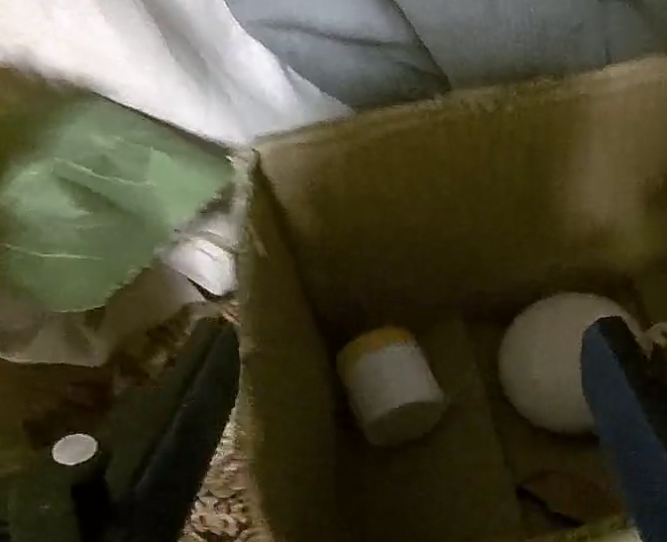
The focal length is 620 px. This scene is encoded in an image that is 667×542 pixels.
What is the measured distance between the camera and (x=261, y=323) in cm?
17.2

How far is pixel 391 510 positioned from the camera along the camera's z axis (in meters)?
0.26

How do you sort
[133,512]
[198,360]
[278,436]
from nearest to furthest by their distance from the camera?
[133,512] < [198,360] < [278,436]

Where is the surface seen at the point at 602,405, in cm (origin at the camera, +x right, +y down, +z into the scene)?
(4.5, 2.4, 9.7)

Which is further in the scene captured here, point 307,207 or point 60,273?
point 307,207

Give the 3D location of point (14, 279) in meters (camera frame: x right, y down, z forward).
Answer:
(-0.095, 0.006, 0.167)

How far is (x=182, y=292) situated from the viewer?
0.34 metres

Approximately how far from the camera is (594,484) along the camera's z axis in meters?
0.24

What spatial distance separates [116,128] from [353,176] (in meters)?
0.09

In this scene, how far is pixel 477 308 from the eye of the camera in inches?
11.54

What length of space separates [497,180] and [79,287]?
0.502 ft

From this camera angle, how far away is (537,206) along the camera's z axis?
24.0 cm

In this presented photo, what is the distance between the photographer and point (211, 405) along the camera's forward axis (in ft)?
0.33

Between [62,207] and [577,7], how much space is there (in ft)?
0.62

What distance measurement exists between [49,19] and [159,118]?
59 millimetres

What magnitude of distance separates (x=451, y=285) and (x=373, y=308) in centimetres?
3.7

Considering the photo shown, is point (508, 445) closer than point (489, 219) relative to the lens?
No

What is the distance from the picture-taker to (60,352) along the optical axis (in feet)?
1.13

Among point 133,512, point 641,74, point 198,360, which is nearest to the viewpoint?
point 133,512

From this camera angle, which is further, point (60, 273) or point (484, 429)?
point (484, 429)

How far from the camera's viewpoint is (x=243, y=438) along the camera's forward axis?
0.14 meters

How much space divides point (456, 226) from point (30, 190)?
0.523 feet

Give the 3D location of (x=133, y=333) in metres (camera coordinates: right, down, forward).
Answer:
(-0.114, 0.038, 0.340)
